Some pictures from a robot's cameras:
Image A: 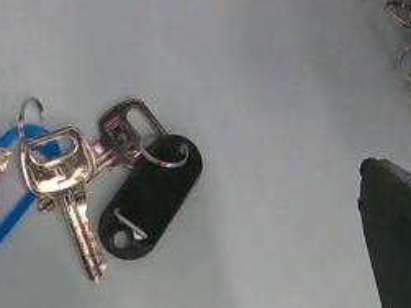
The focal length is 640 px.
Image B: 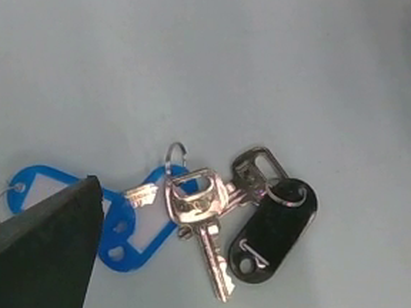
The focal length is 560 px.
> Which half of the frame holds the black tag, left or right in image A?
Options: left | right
left
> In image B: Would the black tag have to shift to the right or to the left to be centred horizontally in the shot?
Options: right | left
left
